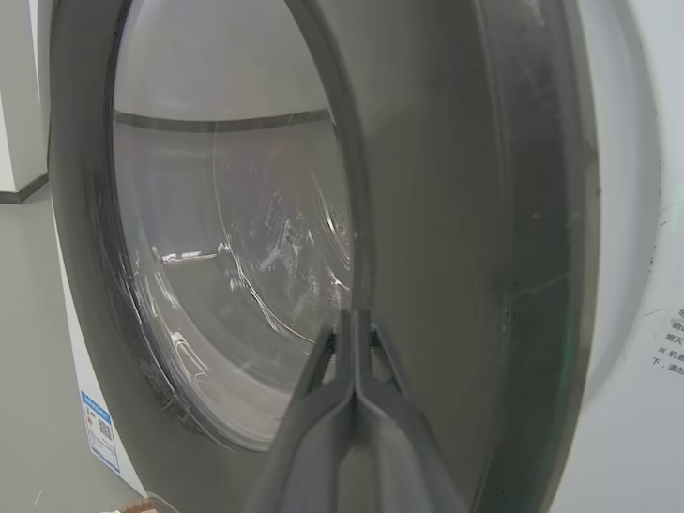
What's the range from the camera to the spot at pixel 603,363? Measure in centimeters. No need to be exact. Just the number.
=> 24
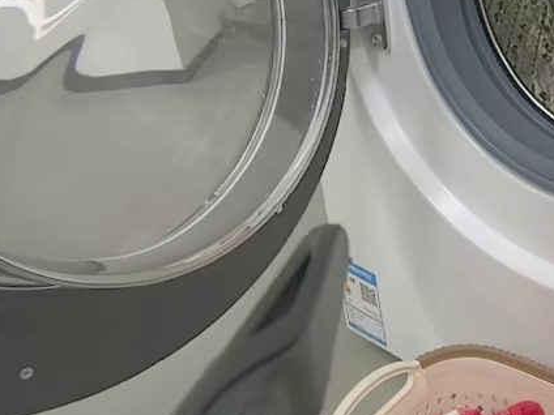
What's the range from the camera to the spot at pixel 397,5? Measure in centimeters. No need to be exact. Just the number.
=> 52
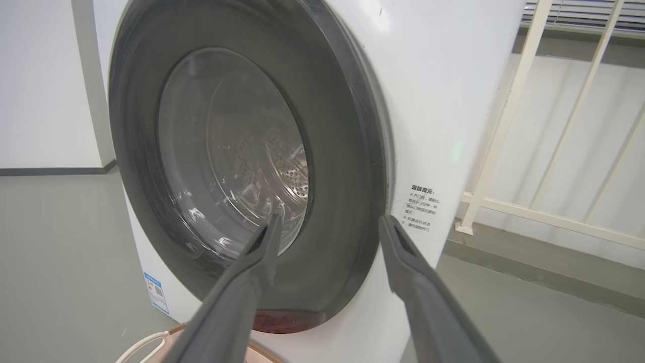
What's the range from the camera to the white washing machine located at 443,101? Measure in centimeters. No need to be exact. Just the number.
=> 21
